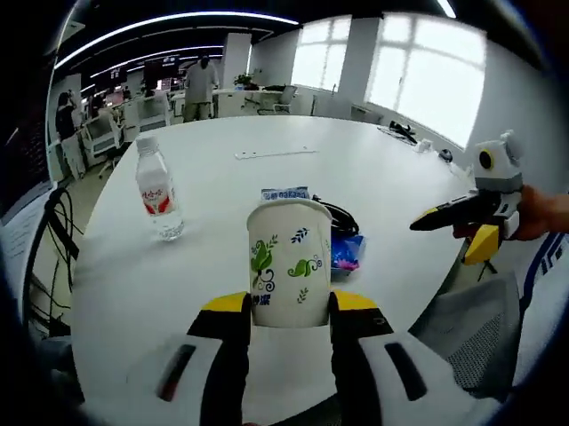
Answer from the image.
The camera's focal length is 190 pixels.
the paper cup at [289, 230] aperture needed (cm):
5.2
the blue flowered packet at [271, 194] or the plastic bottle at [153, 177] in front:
plastic bottle
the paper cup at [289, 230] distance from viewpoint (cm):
11.3
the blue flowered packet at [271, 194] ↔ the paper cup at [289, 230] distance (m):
0.275
